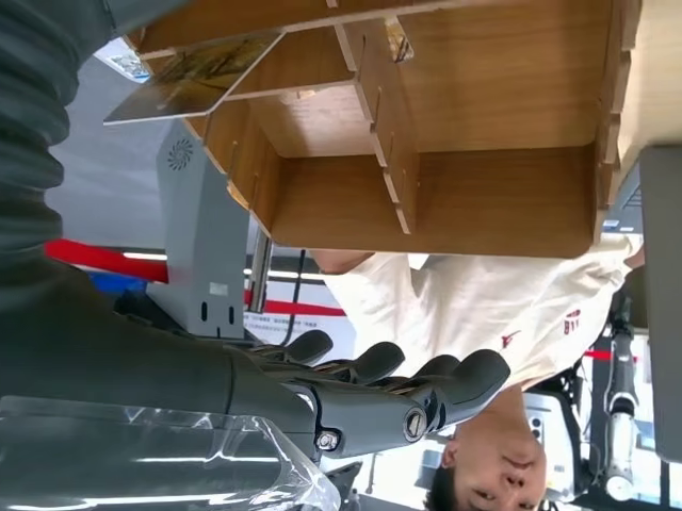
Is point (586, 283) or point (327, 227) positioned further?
point (586, 283)

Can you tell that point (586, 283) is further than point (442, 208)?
Yes

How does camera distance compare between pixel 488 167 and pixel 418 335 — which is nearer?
pixel 488 167

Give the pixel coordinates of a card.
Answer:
[194,78]

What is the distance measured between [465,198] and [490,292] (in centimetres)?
53.6

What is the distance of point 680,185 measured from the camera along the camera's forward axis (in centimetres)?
35.5

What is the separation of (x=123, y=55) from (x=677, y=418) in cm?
43.7

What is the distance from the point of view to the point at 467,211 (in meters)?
0.263

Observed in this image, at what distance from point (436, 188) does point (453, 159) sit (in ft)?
0.070

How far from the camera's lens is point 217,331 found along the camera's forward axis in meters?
1.267

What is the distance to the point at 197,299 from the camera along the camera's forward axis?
122.7cm

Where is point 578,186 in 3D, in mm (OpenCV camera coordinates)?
(129, -37, 243)

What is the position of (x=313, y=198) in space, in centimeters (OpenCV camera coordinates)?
(-1.7, -3.8, 30.5)

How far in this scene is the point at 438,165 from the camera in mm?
278

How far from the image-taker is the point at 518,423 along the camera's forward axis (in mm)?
797

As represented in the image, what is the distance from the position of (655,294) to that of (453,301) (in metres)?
0.450

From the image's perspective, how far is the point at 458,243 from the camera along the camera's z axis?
260 millimetres

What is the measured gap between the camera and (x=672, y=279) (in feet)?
1.050
